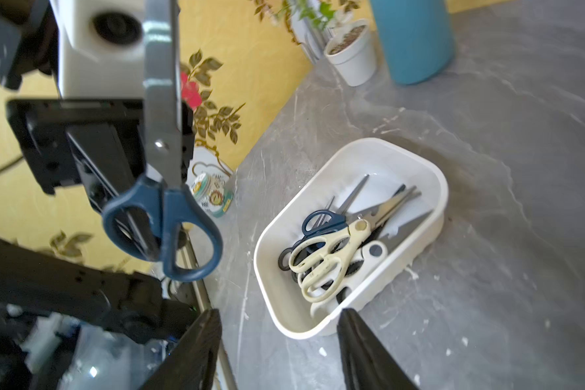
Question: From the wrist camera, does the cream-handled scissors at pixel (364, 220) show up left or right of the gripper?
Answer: From what I can see, right.

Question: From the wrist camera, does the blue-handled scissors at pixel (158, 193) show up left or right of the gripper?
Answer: From what I can see, left.

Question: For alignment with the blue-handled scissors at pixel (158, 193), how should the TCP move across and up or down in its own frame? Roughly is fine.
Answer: The gripper should go 0.05 meters left and 0.04 meters up.

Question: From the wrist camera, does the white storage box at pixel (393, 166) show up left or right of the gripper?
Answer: From what I can see, right.

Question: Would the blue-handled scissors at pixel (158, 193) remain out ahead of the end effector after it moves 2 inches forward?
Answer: nope

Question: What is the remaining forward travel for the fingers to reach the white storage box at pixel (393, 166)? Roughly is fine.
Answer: 0.24 meters forward.

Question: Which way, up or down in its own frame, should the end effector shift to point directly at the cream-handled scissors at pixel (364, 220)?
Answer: Go down.

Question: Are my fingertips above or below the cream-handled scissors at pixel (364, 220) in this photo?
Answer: The fingertips appear below the cream-handled scissors at pixel (364, 220) in the photo.

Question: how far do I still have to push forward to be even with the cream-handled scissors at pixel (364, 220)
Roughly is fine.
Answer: Looks like 0.19 meters.

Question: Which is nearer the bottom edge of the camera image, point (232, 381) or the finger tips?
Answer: Point (232, 381) is nearer the bottom of the camera image than the finger tips.

